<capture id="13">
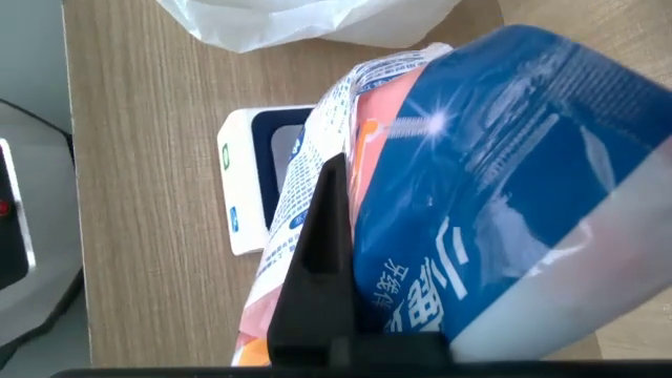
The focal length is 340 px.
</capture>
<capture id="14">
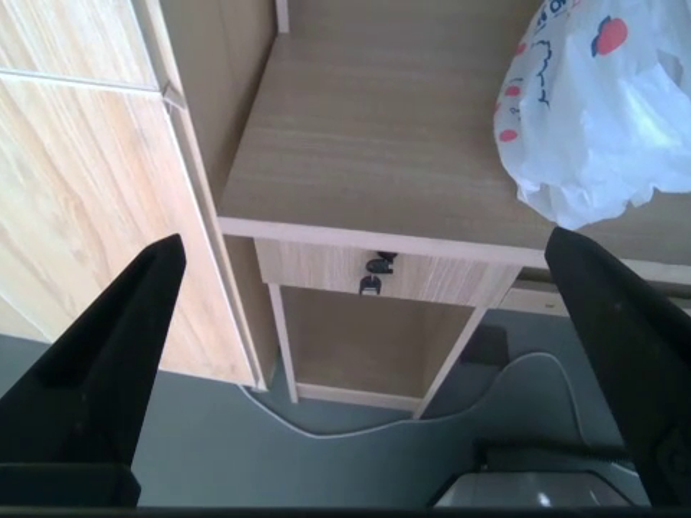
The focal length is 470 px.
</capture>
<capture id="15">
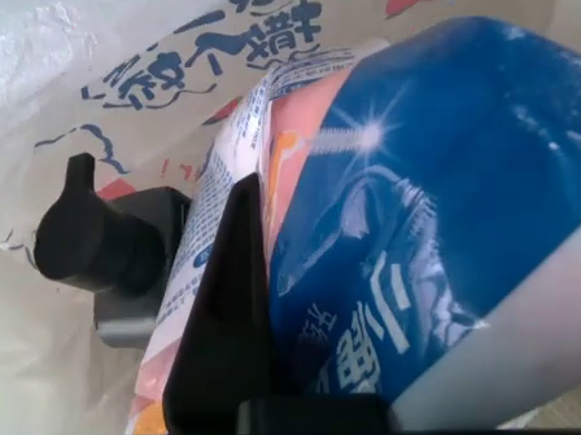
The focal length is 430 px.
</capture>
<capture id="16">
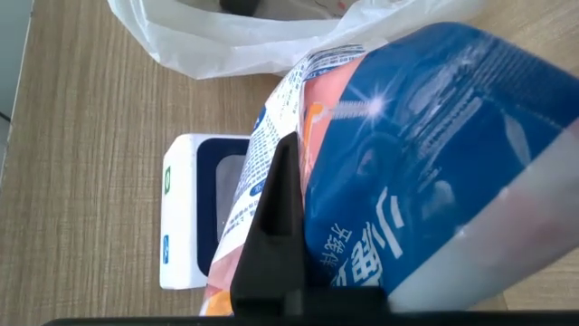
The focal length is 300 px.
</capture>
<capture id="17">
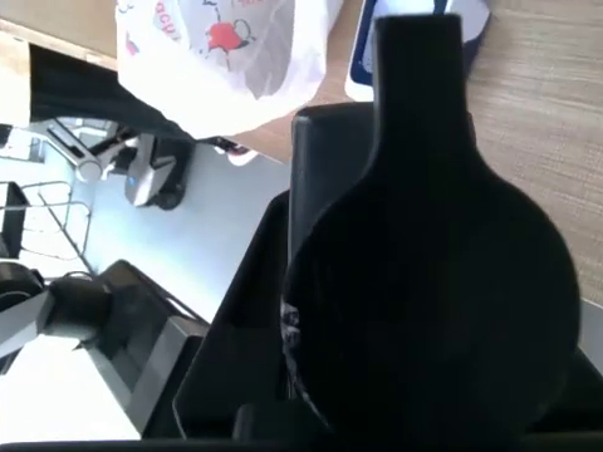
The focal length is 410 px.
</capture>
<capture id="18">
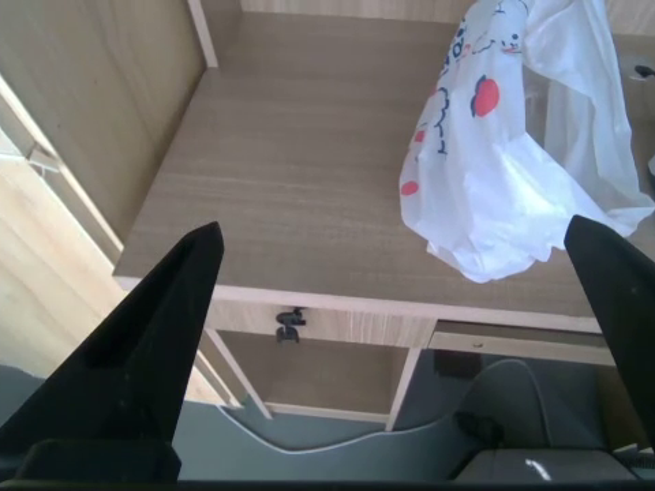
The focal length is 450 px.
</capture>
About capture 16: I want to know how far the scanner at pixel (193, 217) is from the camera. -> About 17.1 cm
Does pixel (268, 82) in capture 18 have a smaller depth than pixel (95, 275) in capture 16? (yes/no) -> No
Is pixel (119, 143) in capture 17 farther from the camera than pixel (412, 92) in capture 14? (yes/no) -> Yes
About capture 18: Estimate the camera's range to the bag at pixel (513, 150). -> About 29.8 cm
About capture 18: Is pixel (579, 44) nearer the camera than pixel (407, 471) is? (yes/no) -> Yes
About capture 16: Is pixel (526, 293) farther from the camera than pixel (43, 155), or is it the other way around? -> Pixel (526, 293)
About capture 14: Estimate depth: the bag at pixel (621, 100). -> About 37.1 cm
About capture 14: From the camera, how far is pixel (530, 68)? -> About 47.2 cm
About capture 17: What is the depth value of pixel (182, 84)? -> About 50.9 cm
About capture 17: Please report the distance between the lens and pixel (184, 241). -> About 217.9 cm
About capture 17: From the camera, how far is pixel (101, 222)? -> About 298.3 cm
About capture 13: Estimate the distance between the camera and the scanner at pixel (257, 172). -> About 21.9 cm
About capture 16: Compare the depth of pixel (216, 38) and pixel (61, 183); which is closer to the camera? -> Pixel (61, 183)
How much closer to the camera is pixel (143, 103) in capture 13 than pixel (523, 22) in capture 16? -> 10.2 cm
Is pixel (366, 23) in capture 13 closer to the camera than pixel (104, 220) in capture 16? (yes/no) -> No
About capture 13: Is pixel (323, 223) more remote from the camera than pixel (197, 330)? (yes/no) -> No
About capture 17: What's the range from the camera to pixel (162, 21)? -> About 50.0 cm
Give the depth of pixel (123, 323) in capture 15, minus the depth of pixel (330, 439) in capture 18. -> -88.1 cm
